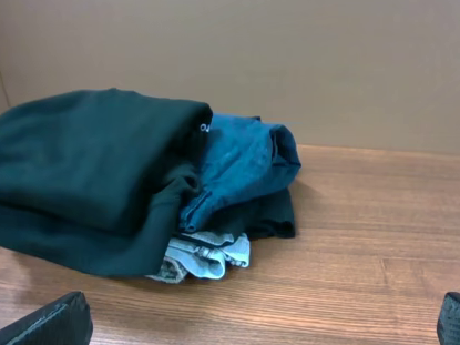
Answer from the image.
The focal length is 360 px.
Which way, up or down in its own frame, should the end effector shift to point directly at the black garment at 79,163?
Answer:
down
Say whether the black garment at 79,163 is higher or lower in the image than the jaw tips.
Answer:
higher
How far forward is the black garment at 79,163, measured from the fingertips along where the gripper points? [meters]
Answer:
0.211 meters
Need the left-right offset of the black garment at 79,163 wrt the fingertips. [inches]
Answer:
6.3 inches left
